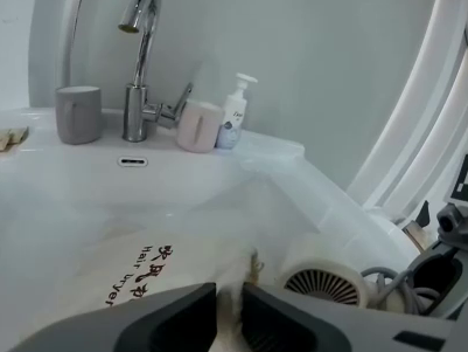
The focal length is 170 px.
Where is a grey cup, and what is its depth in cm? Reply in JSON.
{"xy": [79, 112], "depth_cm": 22.1}
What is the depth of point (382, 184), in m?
0.950
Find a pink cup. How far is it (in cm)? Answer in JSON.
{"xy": [197, 125], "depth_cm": 31.1}
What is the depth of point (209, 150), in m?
0.363
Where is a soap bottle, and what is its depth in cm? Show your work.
Location: (232, 112)
Edge pixels: (224, 149), (244, 75)
Size in the image = sqrt((244 - 224)^2 + (149 - 75)^2) = 77 px
Physical size ≈ 16.5 cm
Distance = focal length * physical size / size in the image = 170 * 16.5 / 77 = 36.4 cm
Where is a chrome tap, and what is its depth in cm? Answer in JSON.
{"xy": [144, 53], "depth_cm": 22.7}
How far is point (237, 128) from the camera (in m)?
0.379
